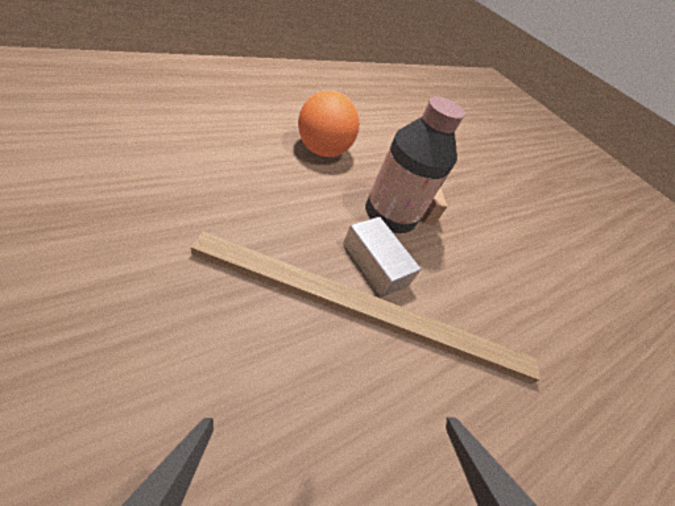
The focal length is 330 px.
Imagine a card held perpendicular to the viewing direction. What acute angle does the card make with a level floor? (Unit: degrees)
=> 41
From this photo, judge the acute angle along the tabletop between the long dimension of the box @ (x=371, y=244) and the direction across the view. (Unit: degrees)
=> 59
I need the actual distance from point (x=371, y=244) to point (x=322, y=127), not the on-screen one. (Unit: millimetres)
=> 137
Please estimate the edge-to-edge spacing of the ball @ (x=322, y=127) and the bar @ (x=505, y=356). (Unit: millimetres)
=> 144
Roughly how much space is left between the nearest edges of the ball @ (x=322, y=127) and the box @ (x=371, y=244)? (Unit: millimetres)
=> 97
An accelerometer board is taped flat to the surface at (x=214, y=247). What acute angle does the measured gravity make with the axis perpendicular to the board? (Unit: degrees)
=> 1
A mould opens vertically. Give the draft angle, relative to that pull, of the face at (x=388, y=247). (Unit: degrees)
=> 90
